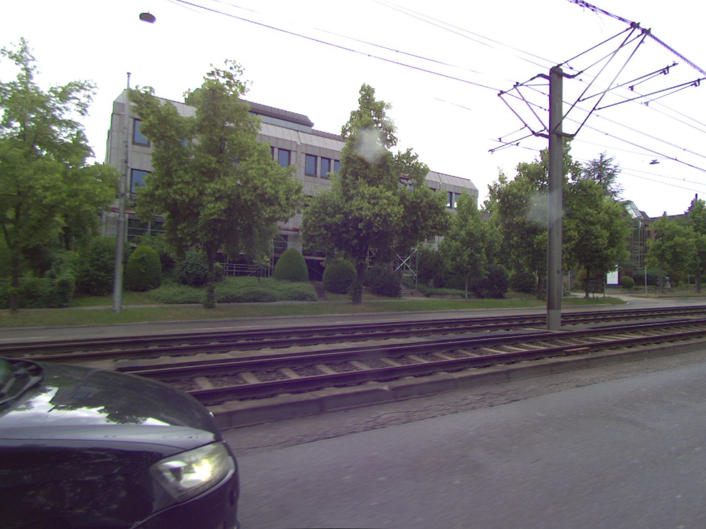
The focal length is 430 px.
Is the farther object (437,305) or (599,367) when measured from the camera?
(437,305)

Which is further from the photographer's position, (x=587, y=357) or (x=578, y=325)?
(x=578, y=325)

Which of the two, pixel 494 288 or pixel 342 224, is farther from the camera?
pixel 494 288

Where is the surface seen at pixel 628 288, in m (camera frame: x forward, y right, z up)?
(49.14, 30.37, -2.60)

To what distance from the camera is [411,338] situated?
9.51 m

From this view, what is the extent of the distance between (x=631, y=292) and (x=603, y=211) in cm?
1768

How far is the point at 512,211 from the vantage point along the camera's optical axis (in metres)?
31.3

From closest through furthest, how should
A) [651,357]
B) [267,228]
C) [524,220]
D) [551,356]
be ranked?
1. [551,356]
2. [651,357]
3. [267,228]
4. [524,220]

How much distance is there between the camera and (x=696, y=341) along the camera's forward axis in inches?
381

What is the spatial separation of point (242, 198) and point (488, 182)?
20.1 meters

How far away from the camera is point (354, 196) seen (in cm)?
2203

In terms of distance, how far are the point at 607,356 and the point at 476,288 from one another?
95.9 feet

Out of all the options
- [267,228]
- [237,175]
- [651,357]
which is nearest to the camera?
[651,357]

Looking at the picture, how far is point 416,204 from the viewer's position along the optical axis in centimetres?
2245

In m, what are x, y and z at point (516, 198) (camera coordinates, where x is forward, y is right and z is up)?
(31.24, 11.52, 4.51)

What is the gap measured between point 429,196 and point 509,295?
13.0 metres

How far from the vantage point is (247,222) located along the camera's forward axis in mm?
19417

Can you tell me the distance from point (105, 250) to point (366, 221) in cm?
1395

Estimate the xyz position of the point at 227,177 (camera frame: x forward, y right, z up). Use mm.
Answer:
(17410, -5065, 3386)

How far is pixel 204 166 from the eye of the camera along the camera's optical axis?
18118 millimetres

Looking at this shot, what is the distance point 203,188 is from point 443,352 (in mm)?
12436

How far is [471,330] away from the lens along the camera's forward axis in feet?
35.4

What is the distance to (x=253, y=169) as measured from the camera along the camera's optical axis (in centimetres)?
1742
